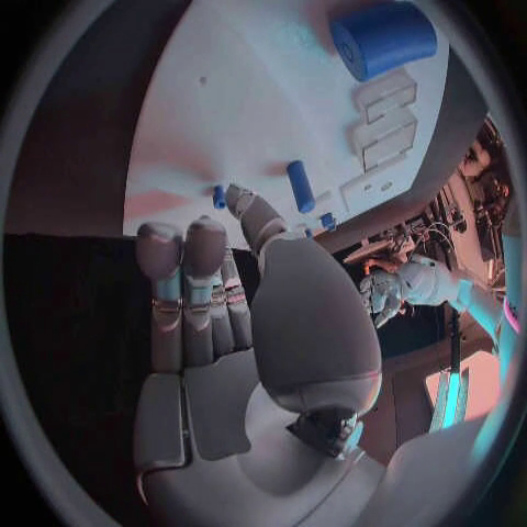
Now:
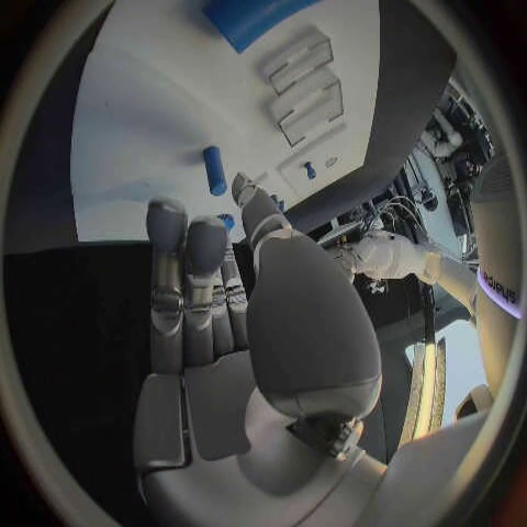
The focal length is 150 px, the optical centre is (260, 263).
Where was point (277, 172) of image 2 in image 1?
[339, 192]
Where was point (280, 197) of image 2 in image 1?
[334, 214]
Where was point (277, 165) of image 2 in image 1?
[340, 185]
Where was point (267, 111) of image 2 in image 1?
[349, 135]
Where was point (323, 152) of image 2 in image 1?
[383, 177]
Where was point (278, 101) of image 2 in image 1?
[362, 129]
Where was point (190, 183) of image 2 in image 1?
[262, 192]
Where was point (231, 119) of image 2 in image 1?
[319, 136]
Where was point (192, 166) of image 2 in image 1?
[270, 175]
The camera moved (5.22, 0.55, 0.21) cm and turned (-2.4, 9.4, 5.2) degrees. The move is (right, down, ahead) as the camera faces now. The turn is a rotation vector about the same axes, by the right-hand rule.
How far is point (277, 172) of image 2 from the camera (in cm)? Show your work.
In image 1: (339, 192)
Lens distortion: too large to triangulate
Depth ~ 20.9 cm
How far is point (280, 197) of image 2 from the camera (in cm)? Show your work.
In image 1: (334, 214)
Lens distortion: too large to triangulate
Depth ~ 28.1 cm
